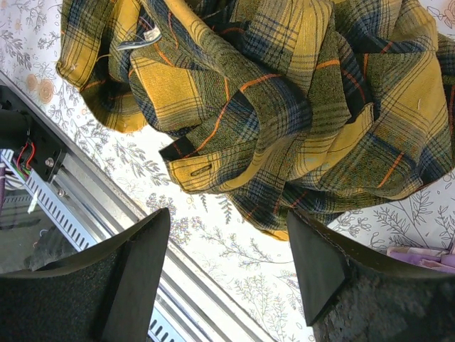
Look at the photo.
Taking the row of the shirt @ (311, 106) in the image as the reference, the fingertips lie below it.
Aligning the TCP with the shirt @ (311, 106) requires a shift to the right.
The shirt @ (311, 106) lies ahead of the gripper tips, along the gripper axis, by 5 cm.
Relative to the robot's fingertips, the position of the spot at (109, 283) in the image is lower.
